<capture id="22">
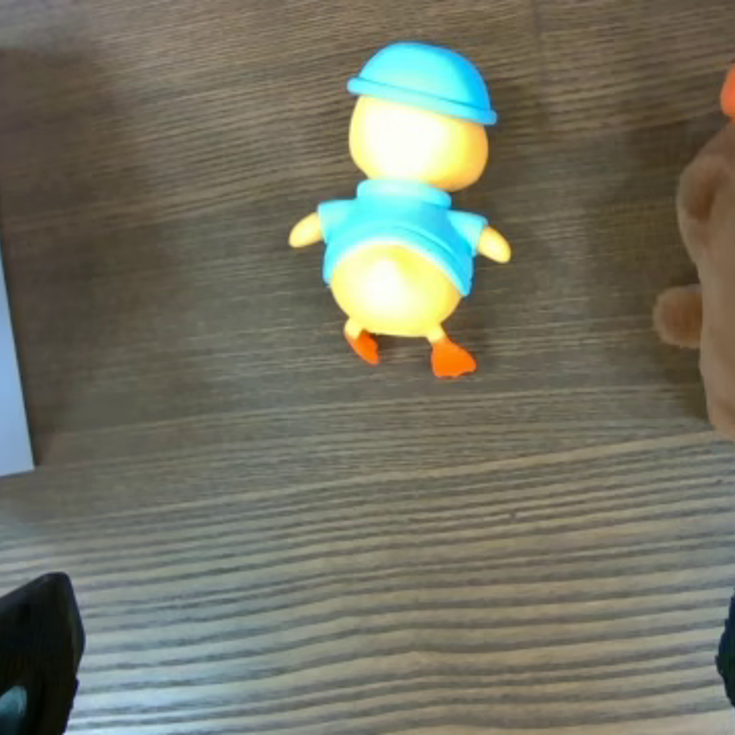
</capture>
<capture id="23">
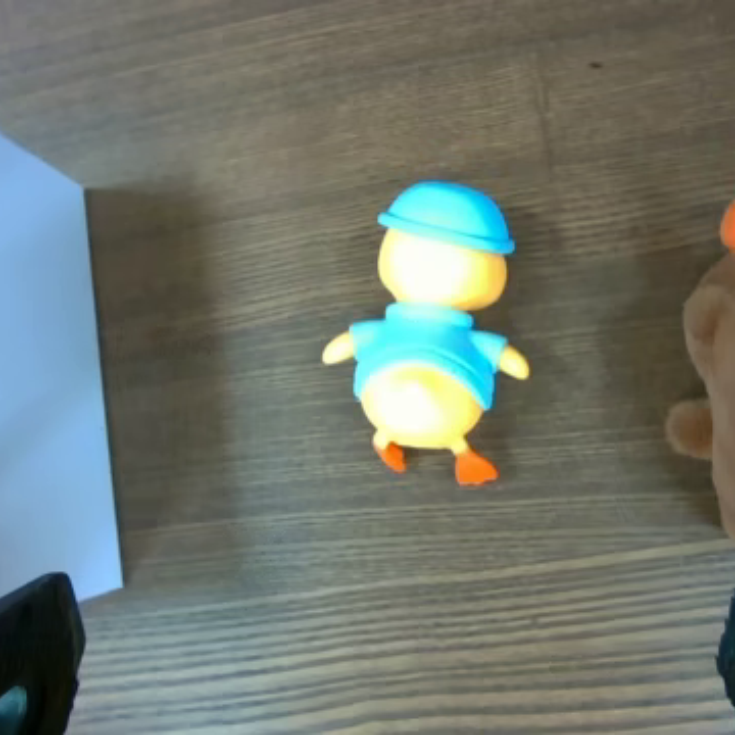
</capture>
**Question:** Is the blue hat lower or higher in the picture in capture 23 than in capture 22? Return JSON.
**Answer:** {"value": "lower"}

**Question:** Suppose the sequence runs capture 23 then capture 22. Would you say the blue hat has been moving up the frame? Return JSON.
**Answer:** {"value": "yes"}

